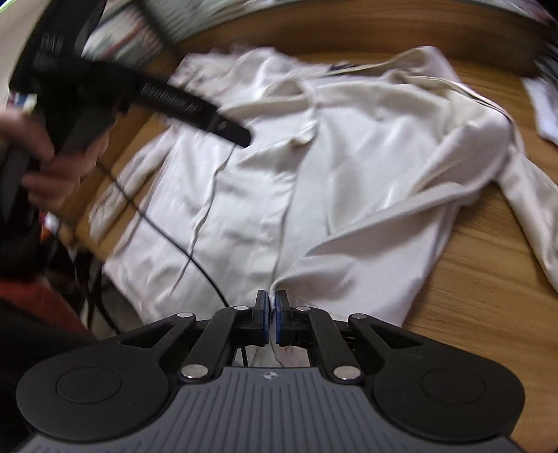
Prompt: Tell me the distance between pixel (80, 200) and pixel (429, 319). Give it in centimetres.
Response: ~77.2 centimetres

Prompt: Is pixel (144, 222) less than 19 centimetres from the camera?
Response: no

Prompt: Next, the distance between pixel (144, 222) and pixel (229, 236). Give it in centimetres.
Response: Somewhere around 19.3 centimetres.

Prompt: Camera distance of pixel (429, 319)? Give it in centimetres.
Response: About 19.9 centimetres from the camera.

